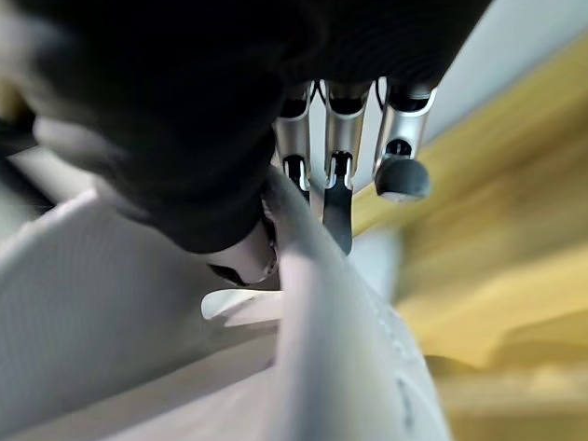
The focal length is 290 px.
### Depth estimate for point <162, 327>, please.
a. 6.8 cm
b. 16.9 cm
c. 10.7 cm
c. 10.7 cm

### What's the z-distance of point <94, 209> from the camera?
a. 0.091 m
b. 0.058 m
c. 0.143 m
a. 0.091 m

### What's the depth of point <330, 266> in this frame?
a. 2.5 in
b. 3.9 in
a. 2.5 in

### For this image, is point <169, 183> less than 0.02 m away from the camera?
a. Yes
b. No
b. No

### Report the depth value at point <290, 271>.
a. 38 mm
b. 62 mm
b. 62 mm

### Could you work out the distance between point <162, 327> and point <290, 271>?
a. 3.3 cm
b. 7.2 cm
b. 7.2 cm

